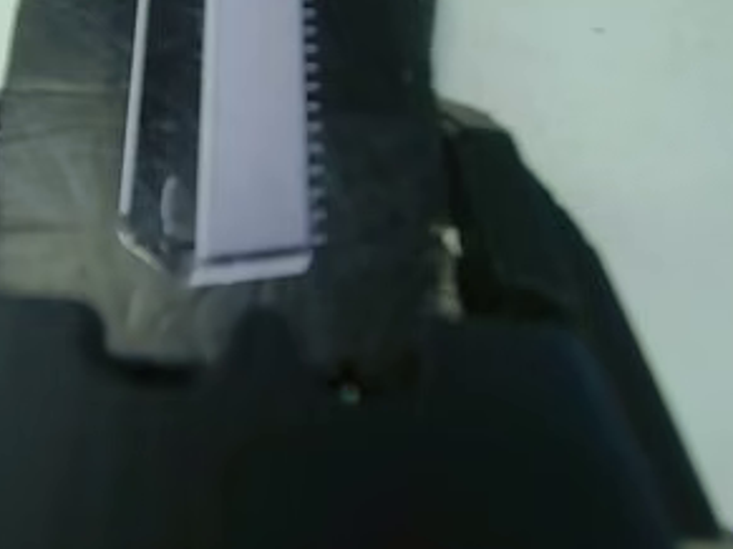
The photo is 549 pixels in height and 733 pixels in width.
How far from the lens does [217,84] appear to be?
0.09 meters

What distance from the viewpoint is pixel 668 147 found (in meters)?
0.25

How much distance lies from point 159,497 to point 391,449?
0.02m

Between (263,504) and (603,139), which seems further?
(603,139)

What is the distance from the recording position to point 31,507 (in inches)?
1.76

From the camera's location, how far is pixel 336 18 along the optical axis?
9.3 centimetres

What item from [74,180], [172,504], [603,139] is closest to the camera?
[172,504]

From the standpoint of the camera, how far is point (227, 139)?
0.09 meters

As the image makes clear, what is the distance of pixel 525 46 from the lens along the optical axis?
25.1cm

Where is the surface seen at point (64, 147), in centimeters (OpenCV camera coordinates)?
(-3.5, -1.4, 8.1)

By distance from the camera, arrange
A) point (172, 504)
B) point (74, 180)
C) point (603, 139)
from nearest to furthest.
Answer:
point (172, 504) < point (74, 180) < point (603, 139)

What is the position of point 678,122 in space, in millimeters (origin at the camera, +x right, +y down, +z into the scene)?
(96, -49, 255)

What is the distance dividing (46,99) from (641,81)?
21.9cm

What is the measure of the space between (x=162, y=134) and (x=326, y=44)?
0.02 metres

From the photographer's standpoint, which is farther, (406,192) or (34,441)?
(406,192)

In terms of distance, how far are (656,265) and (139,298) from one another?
18.9cm

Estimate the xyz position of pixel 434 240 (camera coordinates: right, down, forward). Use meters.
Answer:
(0.007, -0.004, 0.086)

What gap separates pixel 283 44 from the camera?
9.0 cm

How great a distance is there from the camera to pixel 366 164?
8.7 centimetres

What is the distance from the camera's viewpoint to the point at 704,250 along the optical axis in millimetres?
240

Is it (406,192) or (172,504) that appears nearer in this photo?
(172,504)
